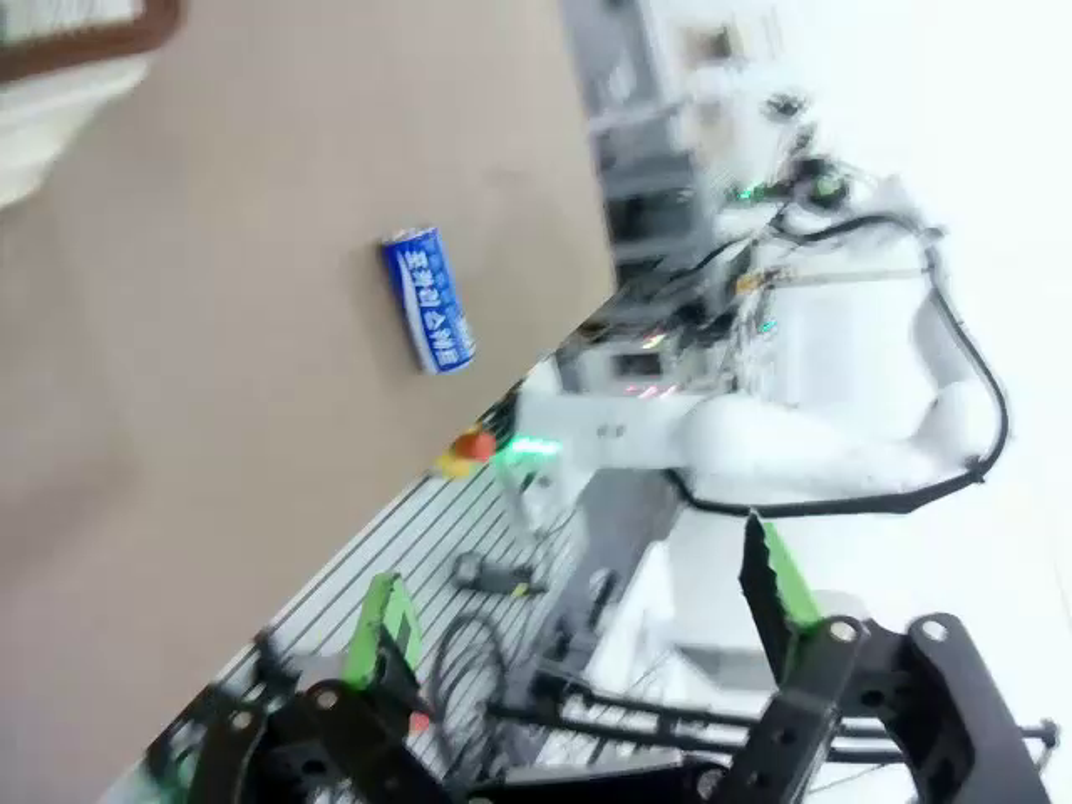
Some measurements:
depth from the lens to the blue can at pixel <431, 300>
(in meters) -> Depth: 0.526 m.
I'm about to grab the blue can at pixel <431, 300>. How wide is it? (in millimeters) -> That'd be about 51 mm.
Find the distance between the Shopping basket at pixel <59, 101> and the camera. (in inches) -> Close to 5.7 in.
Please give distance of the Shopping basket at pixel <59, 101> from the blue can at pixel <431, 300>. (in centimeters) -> My estimate is 38.8 cm.
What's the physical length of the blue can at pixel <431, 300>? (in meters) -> 0.133 m end to end.
